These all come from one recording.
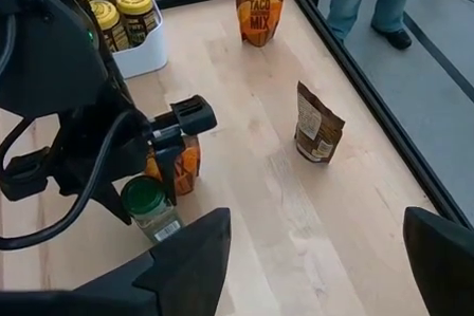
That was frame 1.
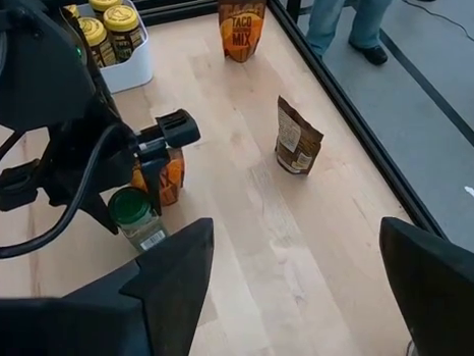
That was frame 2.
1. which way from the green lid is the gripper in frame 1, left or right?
Right
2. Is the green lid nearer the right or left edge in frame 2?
Left
